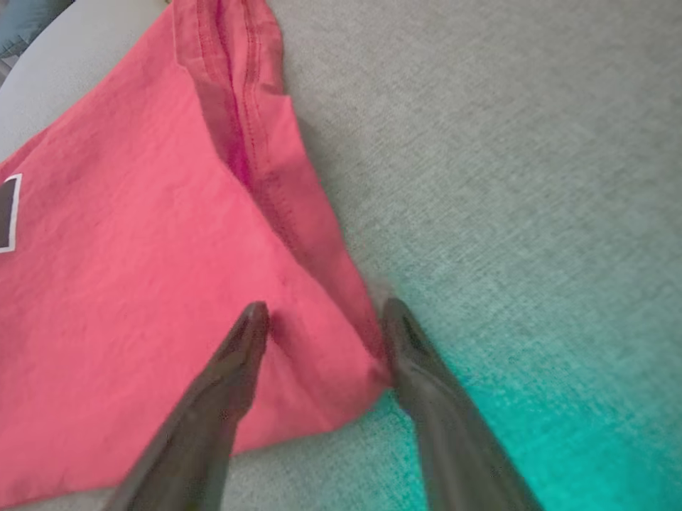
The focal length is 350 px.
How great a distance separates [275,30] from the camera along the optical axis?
176 mm

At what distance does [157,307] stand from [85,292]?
0.041m

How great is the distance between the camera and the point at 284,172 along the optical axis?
0.398 feet

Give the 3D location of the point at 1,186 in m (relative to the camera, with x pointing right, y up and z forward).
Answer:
(-0.168, 0.035, 0.162)

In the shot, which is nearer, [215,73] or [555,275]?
[555,275]

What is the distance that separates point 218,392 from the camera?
75 millimetres

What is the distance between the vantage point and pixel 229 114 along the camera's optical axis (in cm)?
14.6

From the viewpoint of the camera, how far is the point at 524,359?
8.0 cm

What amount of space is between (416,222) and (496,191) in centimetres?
2.2

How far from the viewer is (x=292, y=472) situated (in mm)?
88

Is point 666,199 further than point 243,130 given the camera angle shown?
No

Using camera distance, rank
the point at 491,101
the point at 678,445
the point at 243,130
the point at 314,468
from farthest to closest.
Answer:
the point at 243,130
the point at 491,101
the point at 314,468
the point at 678,445

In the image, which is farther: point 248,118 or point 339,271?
point 248,118

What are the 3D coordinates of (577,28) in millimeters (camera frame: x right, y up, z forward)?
(73, 70, 114)

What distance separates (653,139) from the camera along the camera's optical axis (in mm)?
91

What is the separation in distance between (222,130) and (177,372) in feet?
0.308

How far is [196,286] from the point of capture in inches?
4.82

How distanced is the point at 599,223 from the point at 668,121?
0.033 meters

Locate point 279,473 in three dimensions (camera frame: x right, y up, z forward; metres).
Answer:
(-0.017, -0.059, 0.089)

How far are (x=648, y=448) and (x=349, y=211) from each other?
0.091 m

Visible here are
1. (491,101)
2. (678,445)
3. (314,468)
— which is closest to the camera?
(678,445)

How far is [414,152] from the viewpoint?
115mm
